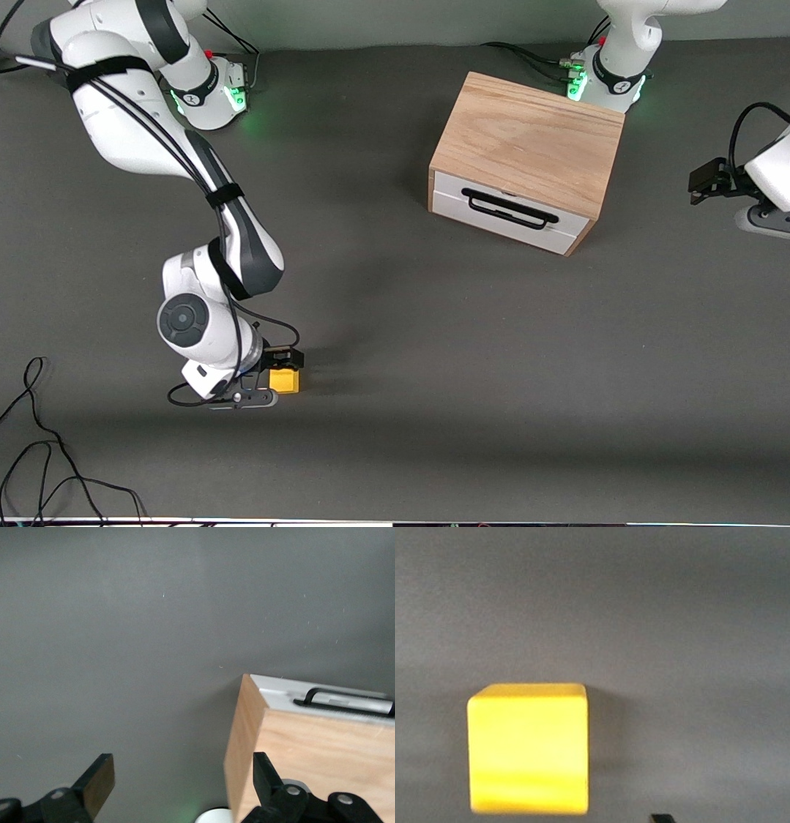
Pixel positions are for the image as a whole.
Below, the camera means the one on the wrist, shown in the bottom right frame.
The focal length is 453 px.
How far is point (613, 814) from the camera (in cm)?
23.6
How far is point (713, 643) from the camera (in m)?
0.225
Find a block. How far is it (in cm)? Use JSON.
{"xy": [528, 750], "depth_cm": 18.9}
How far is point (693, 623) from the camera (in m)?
0.225
